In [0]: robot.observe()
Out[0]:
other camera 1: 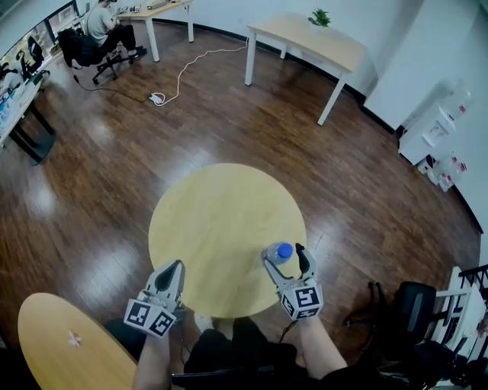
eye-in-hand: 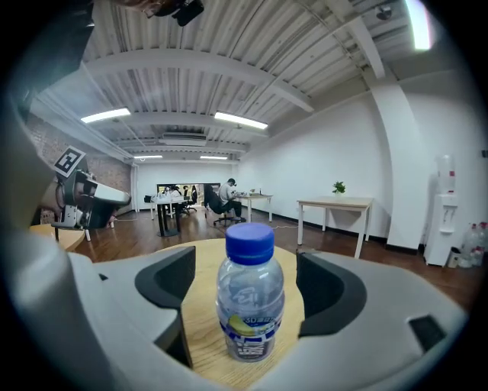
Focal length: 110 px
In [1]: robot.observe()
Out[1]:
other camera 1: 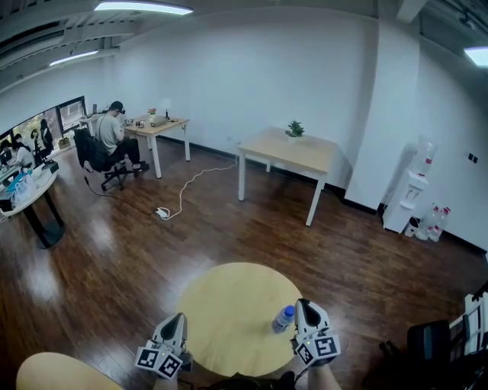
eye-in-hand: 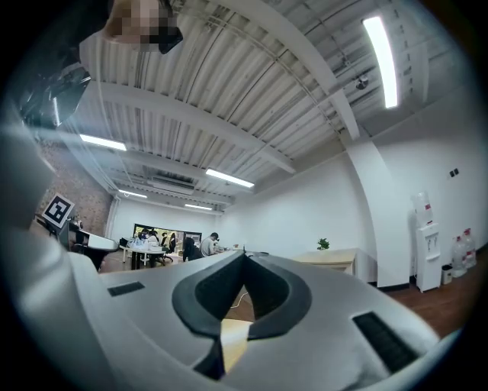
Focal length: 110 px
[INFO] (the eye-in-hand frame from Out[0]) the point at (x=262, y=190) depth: 3.98 meters
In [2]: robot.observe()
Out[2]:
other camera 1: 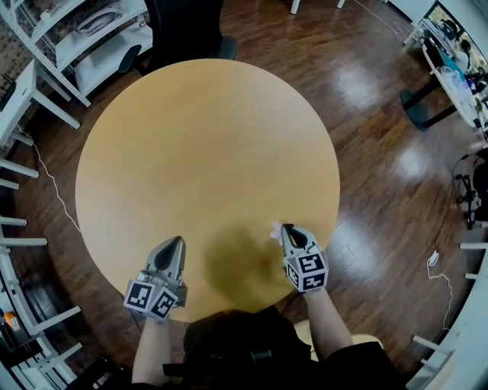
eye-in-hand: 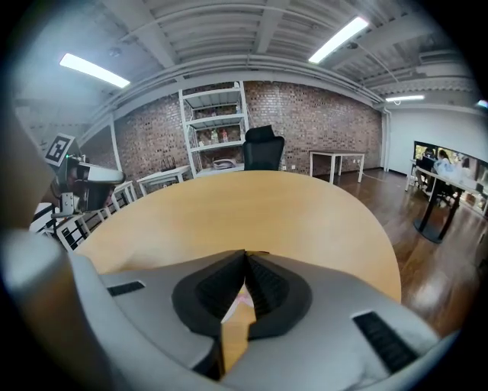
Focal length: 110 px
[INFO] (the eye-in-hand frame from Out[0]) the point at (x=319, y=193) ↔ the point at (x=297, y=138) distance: 1.40 meters
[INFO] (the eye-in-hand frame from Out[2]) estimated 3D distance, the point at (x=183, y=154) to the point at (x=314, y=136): 2.93 meters
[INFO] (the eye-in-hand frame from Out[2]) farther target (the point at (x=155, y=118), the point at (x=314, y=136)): The point at (x=314, y=136)
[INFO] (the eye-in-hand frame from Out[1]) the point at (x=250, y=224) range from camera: 3.71 meters
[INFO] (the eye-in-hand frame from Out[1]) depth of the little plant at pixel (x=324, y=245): 1.49 meters
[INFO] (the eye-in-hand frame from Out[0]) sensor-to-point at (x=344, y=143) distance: 1.59 meters
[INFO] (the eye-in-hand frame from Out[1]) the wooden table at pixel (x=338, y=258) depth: 1.06 meters
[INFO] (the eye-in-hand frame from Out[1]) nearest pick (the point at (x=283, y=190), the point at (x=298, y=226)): The point at (x=298, y=226)
